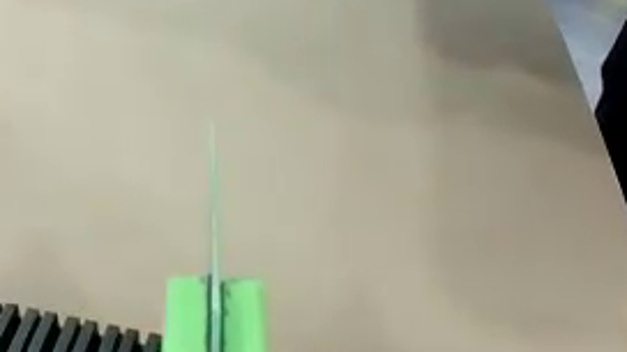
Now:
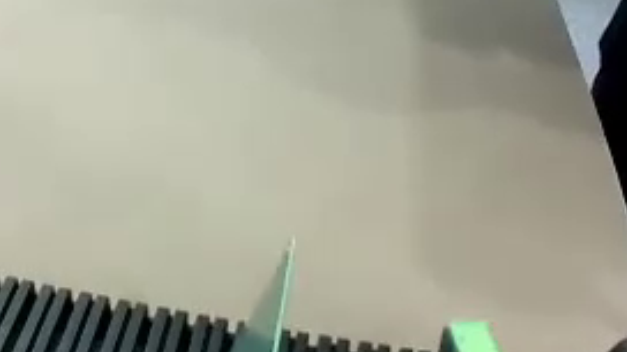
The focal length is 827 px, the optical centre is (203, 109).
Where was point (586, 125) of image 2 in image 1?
[592, 144]
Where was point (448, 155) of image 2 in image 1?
[452, 178]
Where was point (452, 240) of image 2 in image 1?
[459, 265]
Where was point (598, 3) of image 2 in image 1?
[592, 38]
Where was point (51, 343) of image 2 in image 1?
out of view
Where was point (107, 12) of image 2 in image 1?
[99, 32]
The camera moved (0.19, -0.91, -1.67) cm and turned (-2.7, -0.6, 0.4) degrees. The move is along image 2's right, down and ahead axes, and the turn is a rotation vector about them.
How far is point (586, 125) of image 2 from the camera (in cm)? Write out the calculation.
Same point in image 1: (592, 144)
Lens distortion: too large to triangulate
Depth ≈ 45.1 cm
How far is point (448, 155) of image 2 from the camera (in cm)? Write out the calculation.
Same point in image 1: (452, 178)
Lens distortion: too large to triangulate
Depth ≈ 42.5 cm
